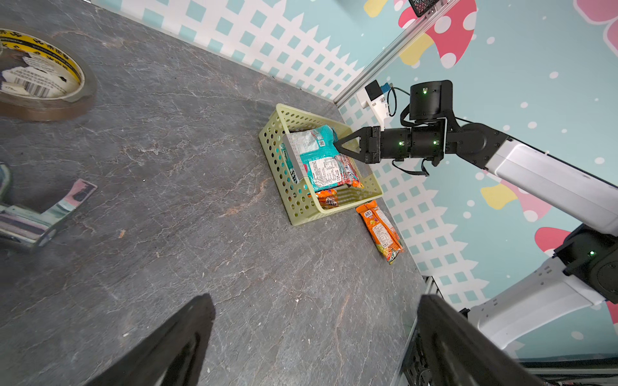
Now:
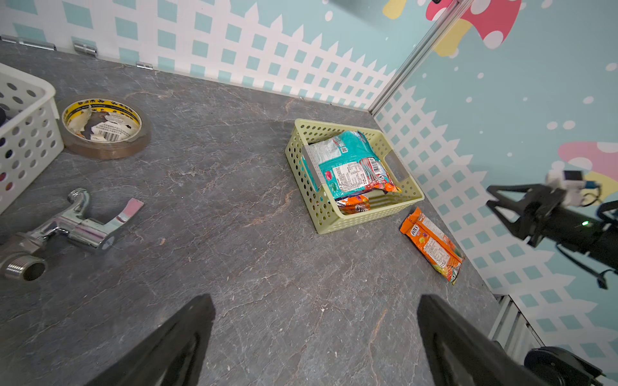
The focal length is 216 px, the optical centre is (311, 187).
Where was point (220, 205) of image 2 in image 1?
[190, 192]
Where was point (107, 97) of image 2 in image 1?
[25, 30]
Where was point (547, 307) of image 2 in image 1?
[456, 284]
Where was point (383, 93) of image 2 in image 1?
[349, 88]
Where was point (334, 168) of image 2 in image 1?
[311, 161]
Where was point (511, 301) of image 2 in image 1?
[433, 281]
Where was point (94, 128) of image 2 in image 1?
[7, 74]
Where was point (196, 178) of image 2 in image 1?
[160, 157]
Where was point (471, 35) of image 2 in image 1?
[431, 51]
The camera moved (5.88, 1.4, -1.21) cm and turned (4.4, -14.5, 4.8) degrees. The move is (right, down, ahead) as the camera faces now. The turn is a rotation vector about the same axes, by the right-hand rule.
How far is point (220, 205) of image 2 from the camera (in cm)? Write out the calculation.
In image 1: (190, 192)
Lens distortion: small
With the camera's turn undone = (190, 192) rotated by (-4.4, 14.5, -4.8) degrees = (255, 214)
Shift in x = 255 − 220 = 35 px
Pixels from centre = 255 − 311 = -56 px
Depth = (focal length × move right − pixels from centre × move ahead) ÷ shift = (216 × 5.88 − (-56) × (-1.21)) ÷ 35 = (1270.08 − 67.76) ÷ 35 = 1202.32 ÷ 35 = 34.4 cm
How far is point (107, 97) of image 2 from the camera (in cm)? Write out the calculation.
In image 1: (25, 30)
Lens distortion: small, but non-square pixels can throw off triangulation
Depth by eye ≈ 32.1 cm
